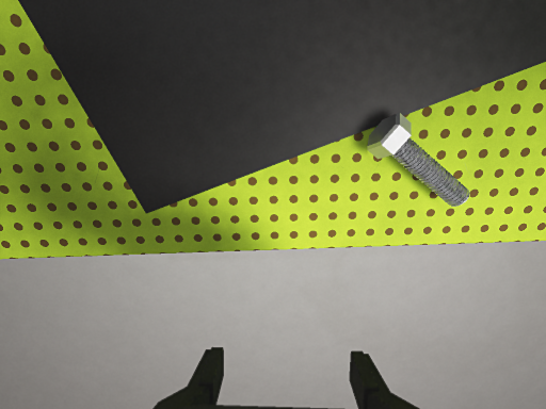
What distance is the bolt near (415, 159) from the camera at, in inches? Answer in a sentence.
Seen from the camera, the bolt near (415, 159) lies at a depth of 7.5 inches.
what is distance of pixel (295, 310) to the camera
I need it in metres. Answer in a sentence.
The camera sees pixel (295, 310) at a depth of 1.229 metres.
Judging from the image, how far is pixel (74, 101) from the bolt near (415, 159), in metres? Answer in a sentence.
Between pixel (74, 101) and the bolt near (415, 159), the distance is 0.219 metres.
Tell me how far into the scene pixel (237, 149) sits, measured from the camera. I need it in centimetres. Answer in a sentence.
From the viewpoint of this photo, pixel (237, 149) is 20.5 centimetres away.
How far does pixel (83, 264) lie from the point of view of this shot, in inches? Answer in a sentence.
From the lens, pixel (83, 264) is about 44.5 inches away.
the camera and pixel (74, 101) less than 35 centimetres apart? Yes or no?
yes
